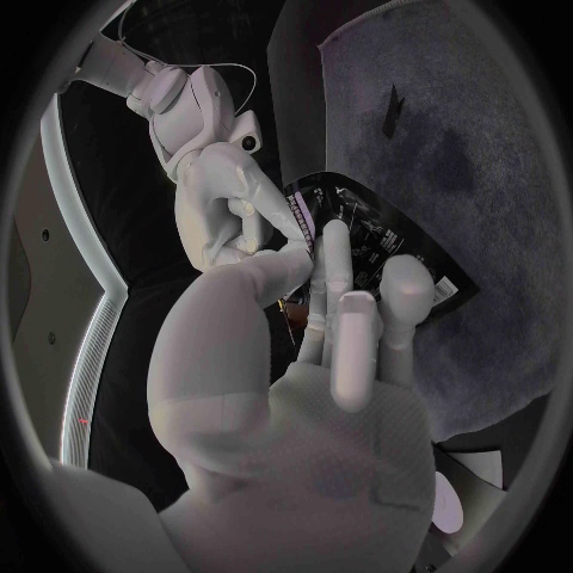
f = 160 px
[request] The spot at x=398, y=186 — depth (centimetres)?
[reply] 11.2
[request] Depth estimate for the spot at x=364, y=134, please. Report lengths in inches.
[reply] 5.0
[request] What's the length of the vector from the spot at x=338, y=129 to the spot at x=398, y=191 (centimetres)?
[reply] 11.2
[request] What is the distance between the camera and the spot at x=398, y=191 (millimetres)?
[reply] 114
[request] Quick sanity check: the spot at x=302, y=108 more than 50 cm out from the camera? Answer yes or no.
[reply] No
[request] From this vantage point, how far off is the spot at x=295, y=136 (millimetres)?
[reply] 319
